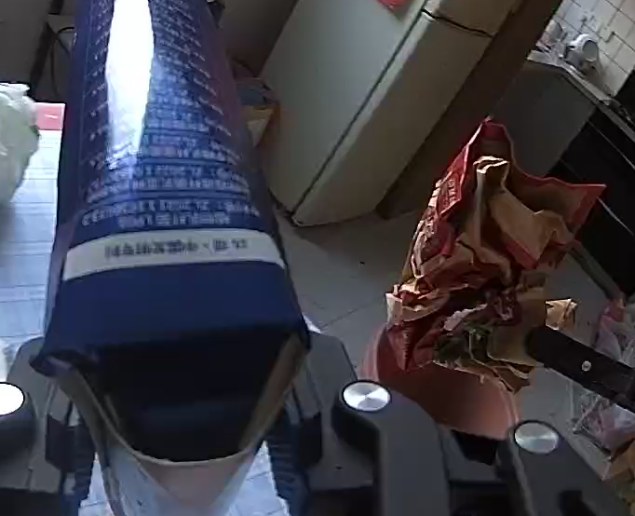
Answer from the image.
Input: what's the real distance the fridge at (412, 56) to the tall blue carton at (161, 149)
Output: That's roughly 1.64 m.
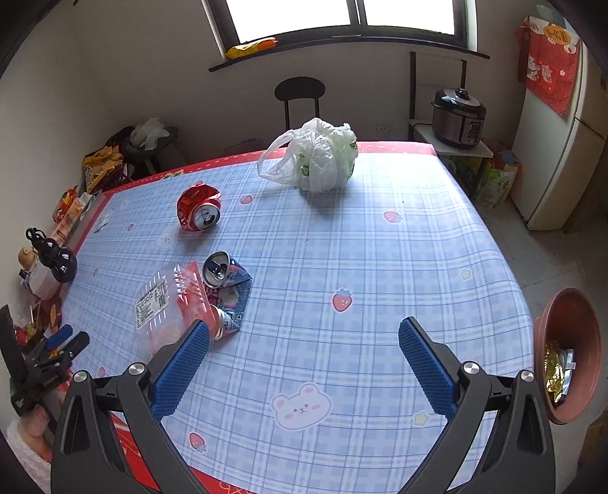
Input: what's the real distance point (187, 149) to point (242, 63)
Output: That's roughly 0.66 m.
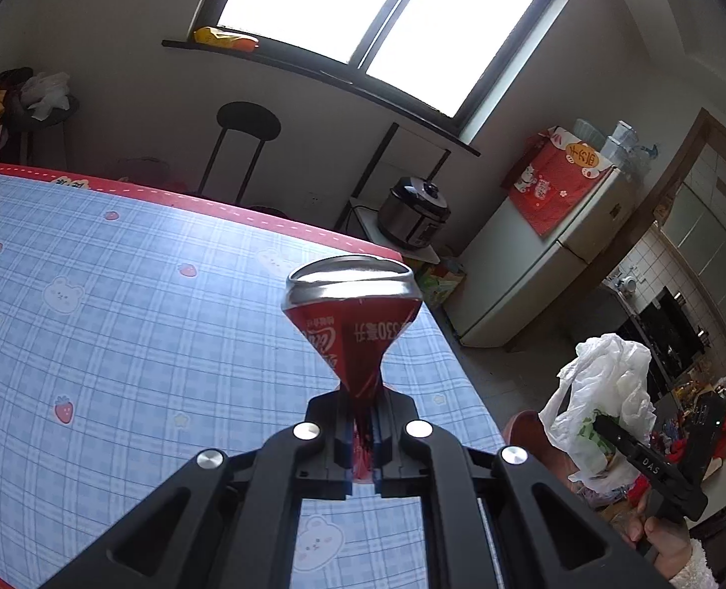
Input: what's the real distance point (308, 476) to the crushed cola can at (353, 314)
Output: That's roughly 0.05 m.
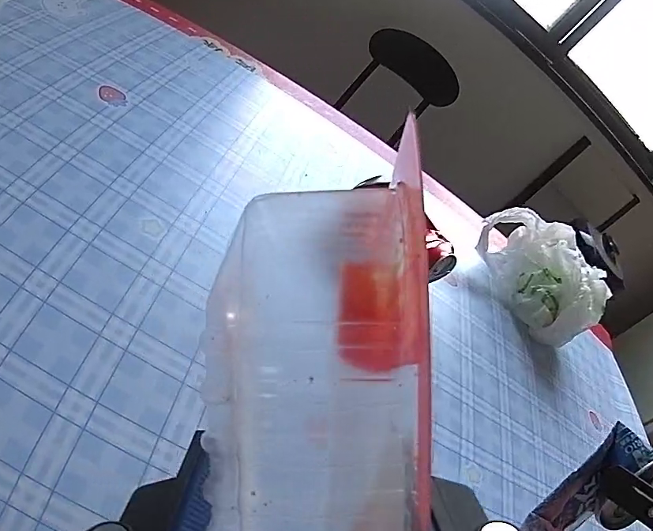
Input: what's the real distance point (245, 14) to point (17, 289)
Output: That's roughly 1.15 m.
